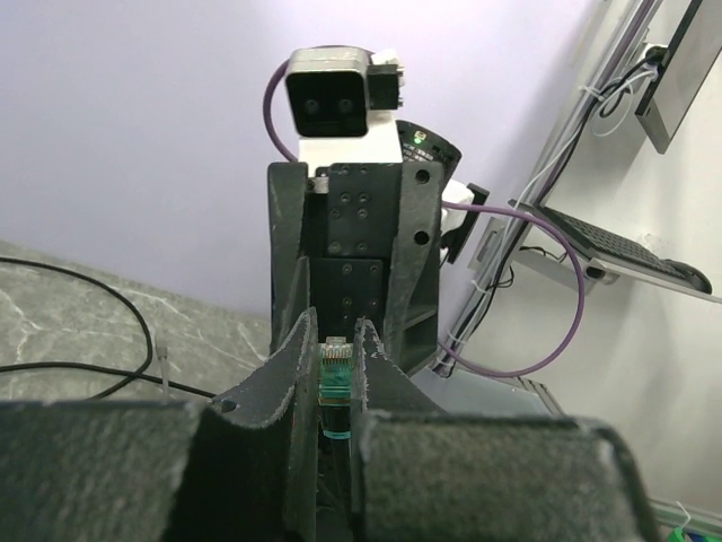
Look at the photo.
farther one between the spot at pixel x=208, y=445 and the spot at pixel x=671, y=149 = the spot at pixel x=671, y=149
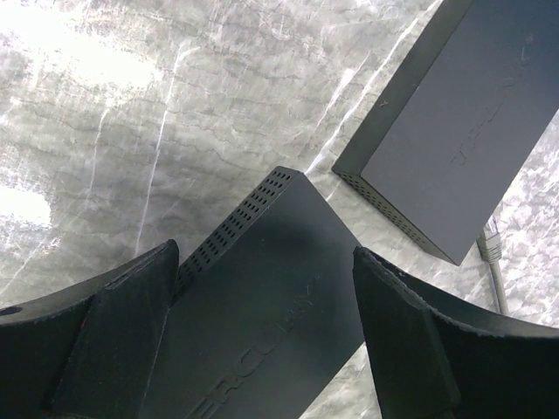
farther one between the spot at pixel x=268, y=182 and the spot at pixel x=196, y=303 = the spot at pixel x=268, y=182
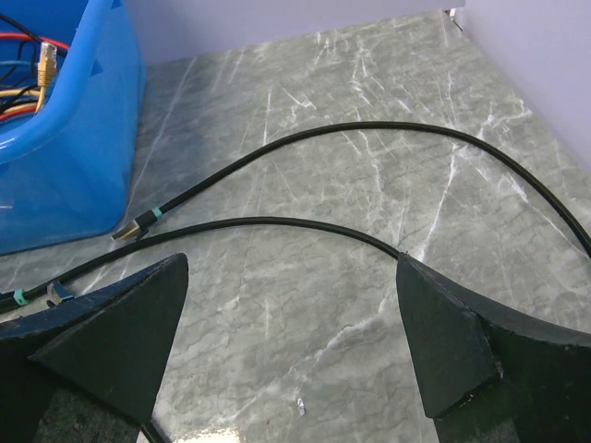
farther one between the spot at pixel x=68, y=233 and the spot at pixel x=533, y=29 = the spot at pixel x=533, y=29
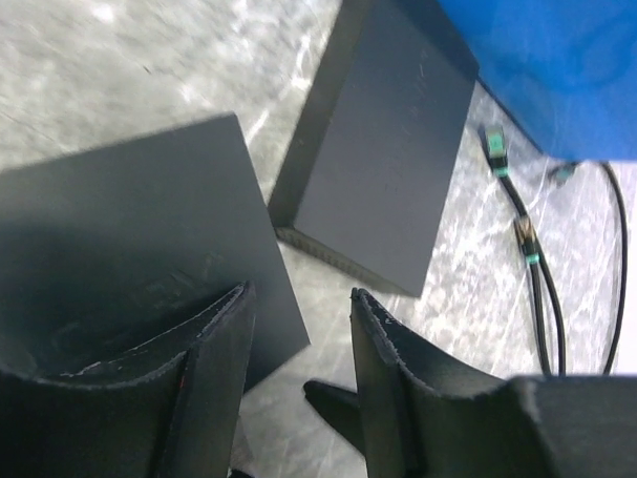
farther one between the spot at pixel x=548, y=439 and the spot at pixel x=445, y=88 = the spot at pixel x=445, y=88
